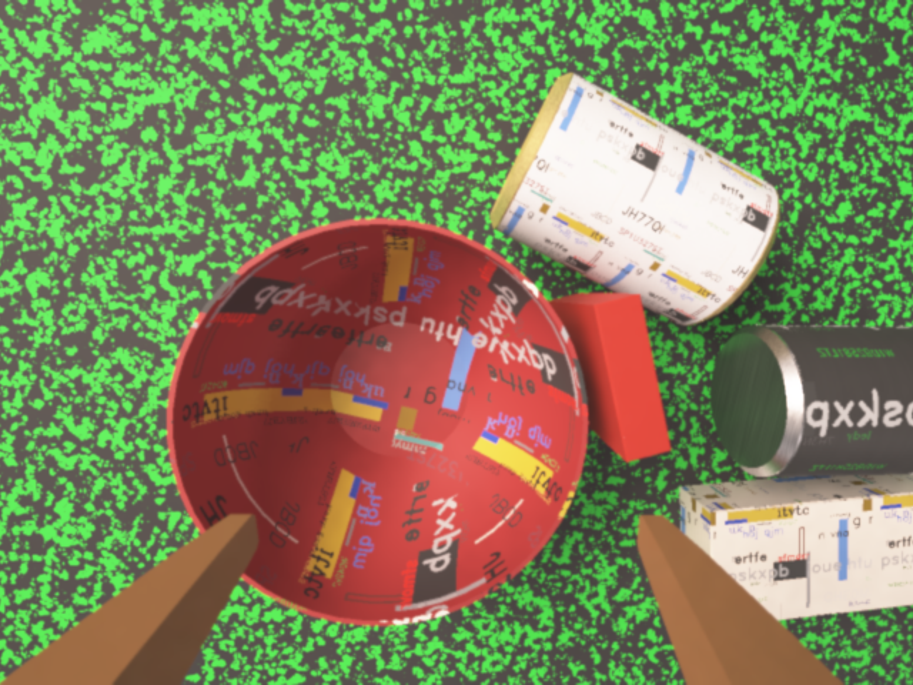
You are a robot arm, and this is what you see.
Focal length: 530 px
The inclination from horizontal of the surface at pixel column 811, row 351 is 47°.
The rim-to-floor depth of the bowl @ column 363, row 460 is 80 mm.
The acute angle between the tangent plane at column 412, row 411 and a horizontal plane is 0°.
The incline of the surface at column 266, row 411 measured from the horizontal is 57°.
